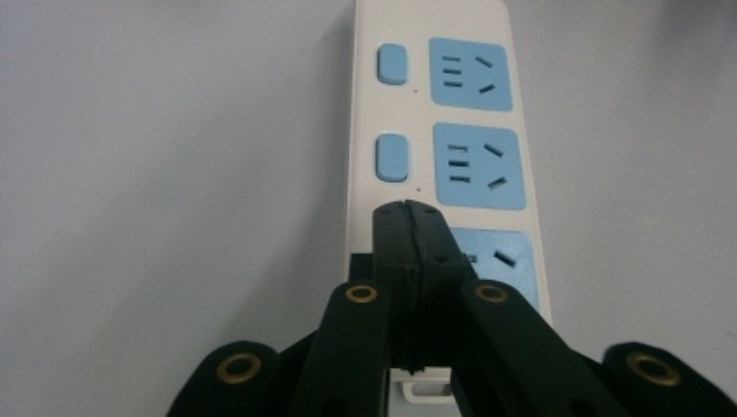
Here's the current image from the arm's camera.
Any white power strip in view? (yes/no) yes
